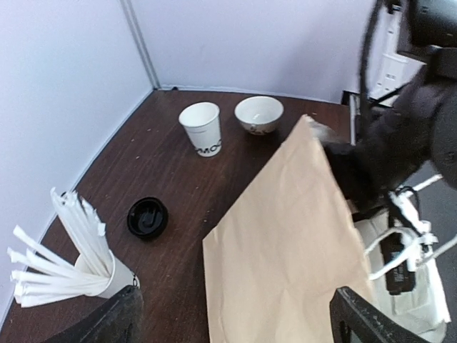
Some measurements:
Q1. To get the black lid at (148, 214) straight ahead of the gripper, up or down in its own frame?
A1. Down.

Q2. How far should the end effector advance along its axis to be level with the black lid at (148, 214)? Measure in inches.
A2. Approximately 13.6 inches.

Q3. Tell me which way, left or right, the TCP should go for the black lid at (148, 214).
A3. Left.

